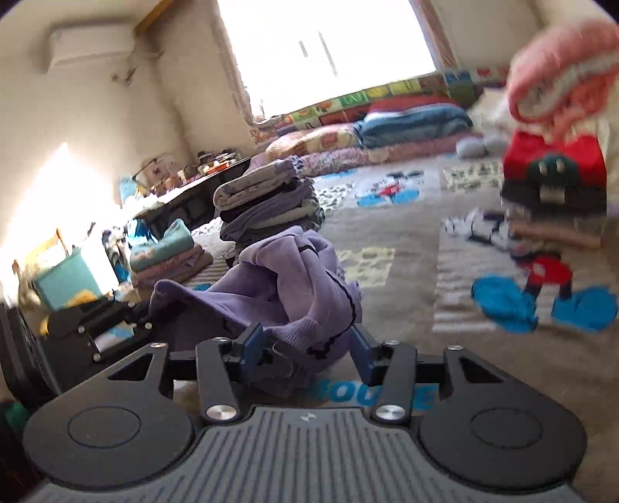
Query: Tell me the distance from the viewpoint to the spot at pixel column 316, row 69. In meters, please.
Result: The range from the camera to the spot at pixel column 316, row 69 is 1.656 meters.
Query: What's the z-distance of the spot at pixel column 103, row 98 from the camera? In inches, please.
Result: The distance from the camera to the spot at pixel column 103, row 98 is 61.9 inches.
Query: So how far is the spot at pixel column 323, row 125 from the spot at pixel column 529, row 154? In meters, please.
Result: The distance of the spot at pixel column 323, row 125 from the spot at pixel column 529, row 154 is about 1.628 meters.
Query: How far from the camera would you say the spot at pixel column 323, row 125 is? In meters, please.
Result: The camera sees the spot at pixel column 323, row 125 at a depth of 1.774 meters.
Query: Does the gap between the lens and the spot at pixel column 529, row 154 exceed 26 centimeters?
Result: yep
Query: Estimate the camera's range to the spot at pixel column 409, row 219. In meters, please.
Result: From where the picture was taken, the spot at pixel column 409, row 219 is about 0.599 meters away.
